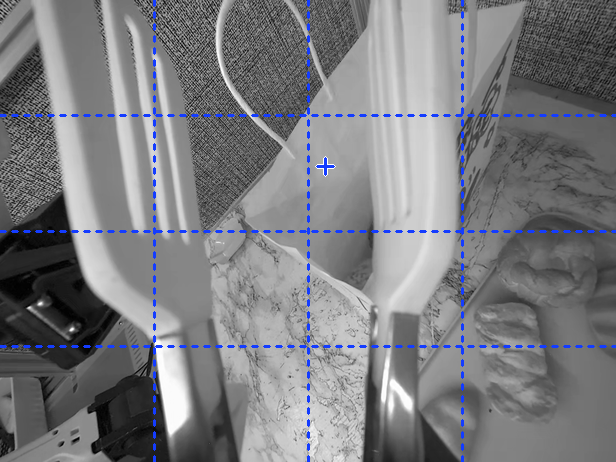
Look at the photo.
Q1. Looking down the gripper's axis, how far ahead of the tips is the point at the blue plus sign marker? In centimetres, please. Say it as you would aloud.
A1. eighteen centimetres

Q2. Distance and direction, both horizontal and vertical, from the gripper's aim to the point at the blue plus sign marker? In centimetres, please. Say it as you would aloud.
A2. right by two centimetres, then up by three centimetres

